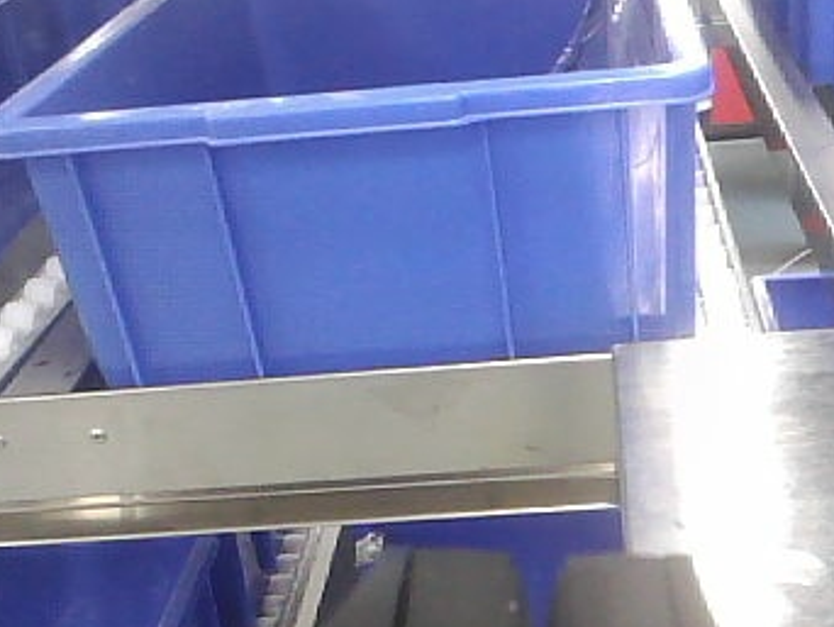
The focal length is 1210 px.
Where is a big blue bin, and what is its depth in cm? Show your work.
Location: (386, 147)
Edges: (33, 175), (694, 122)
Apparent span = √((694 − 33)² + (175 − 122)²) = 663 px
Actual span ≈ 32.1 cm
Depth = focal length × actual span / apparent span = 1210 × 32.1 / 663 = 58.6 cm
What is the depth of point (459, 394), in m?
0.629
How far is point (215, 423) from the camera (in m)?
0.644
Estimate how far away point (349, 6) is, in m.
0.985
